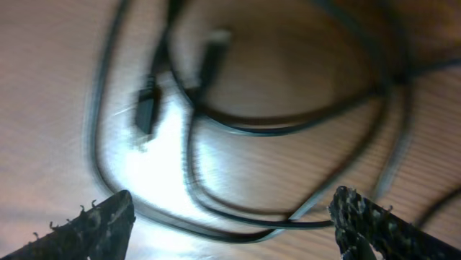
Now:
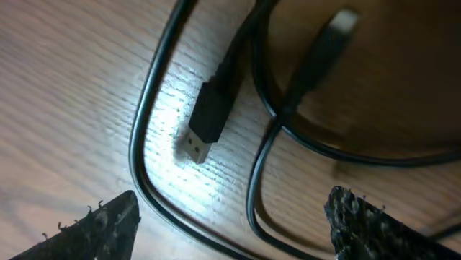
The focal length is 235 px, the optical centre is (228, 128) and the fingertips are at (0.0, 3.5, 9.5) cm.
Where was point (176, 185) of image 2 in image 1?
[132, 177]
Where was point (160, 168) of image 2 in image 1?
[118, 165]
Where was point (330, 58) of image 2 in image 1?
[216, 61]
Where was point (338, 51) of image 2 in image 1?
[219, 56]
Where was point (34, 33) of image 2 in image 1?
out of view
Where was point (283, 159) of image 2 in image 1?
[207, 139]
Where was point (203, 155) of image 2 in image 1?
[145, 145]
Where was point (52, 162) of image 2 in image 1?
[25, 175]
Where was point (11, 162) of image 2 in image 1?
out of view
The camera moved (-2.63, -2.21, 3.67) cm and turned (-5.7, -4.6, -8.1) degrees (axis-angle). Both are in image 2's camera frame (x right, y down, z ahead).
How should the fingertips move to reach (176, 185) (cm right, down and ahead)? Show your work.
Match in image 1: (132, 177)
Lens distortion: small
Corrected for the turn = (132, 177) rotated by (5.7, 4.6, 8.1) degrees = (150, 140)
Shift in y = 140 - 185 = -45 px
Pixels from centre = 140 - 128 = 12 px
Depth = (focal length * move down - pixels from centre * move ahead) / shift = (235 * (-2.21) - 12 * 3.67) / (-45) = (-519.35 - 44.04) / (-45) = -563.39 / (-45) = 12.5 cm
Right of the camera = (x - centre x) * depth / focal length = (176 - 228) * 12.5 / 235 = -2.8 cm
Down from the camera = (y - centre y) * depth / focal length = (185 - 128) * 12.5 / 235 = 3.0 cm
Offset = (right, down, depth) - fingertips = (-2.8, 3.0, 12.5) - (0.0, 3.5, 9.5) = (-2.8, -0.5, 3.0) cm
If I closed now, would that point be between the fingertips? no
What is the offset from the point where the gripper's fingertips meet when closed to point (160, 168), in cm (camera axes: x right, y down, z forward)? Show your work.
Match in image 1: (118, 165)
Lens distortion: small
Corrected for the turn = (118, 165) rotated by (5.7, 4.6, 8.1) degrees = (139, 127)
Shift in y = 127 - 168 = -41 px
Pixels from centre = 127 - 128 = -1 px
Depth = (focal length * move down - pixels from centre * move ahead) / shift = (235 * (-2.21) - (-1) * 3.67) / (-41) = (-519.35 - (-3.67)) / (-41) = -515.68 / (-41) = 12.6 cm
Right of the camera = (x - centre x) * depth / focal length = (160 - 228) * 12.6 / 235 = -3.6 cm
Down from the camera = (y - centre y) * depth / focal length = (168 - 128) * 12.6 / 235 = 2.1 cm
Offset = (right, down, depth) - fingertips = (-3.6, 2.1, 12.6) - (0.0, 3.5, 9.5) = (-3.6, -1.4, 3.1) cm
If I closed now, would that point be between the fingertips? no
